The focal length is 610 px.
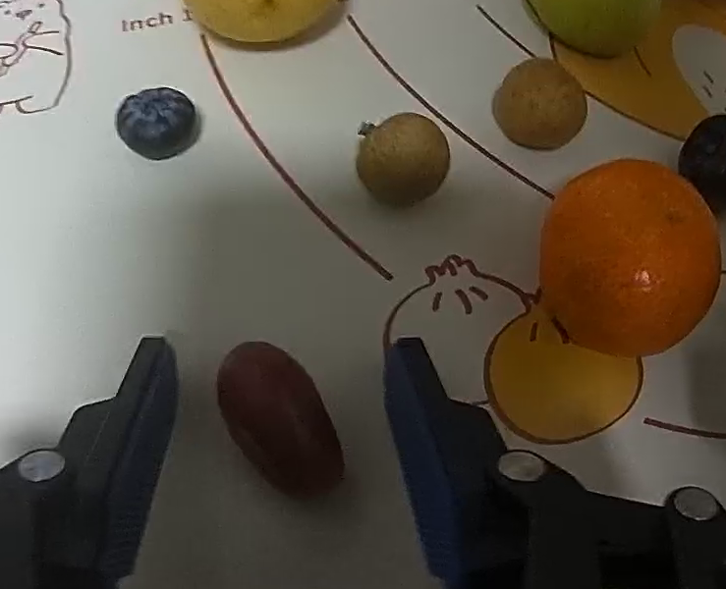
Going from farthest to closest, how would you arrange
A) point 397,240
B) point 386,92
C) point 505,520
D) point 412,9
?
point 412,9 → point 386,92 → point 397,240 → point 505,520

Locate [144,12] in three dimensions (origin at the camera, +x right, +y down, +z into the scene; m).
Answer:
(-0.073, -0.095, 0.178)

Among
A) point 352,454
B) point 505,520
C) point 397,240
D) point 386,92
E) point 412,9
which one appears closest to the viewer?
point 505,520

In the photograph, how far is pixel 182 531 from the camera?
0.371 feet

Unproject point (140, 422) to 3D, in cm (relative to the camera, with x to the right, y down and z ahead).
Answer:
(-3.2, 2.0, 8.3)

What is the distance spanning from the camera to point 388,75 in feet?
0.574

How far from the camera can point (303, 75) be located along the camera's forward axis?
0.172 m

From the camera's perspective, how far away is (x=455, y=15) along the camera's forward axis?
193 millimetres

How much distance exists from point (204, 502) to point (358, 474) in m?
0.032

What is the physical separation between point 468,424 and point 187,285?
0.078 m

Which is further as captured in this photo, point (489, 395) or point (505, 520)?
point (489, 395)

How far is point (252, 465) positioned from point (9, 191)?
3.86 inches

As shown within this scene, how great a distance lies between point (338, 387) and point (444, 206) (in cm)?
5.6

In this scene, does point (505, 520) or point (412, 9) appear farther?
point (412, 9)

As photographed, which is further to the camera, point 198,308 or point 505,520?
point 198,308

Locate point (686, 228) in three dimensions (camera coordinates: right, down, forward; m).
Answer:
(0.070, -0.012, 0.117)

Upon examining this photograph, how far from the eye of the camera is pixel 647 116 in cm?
18.2

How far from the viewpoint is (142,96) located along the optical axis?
5.72 inches

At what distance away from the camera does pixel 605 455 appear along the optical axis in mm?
130

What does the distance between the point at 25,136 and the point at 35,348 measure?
67 mm

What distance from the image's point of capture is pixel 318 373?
132 mm

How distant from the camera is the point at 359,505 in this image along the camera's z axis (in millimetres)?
120

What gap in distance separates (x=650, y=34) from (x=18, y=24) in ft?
0.789
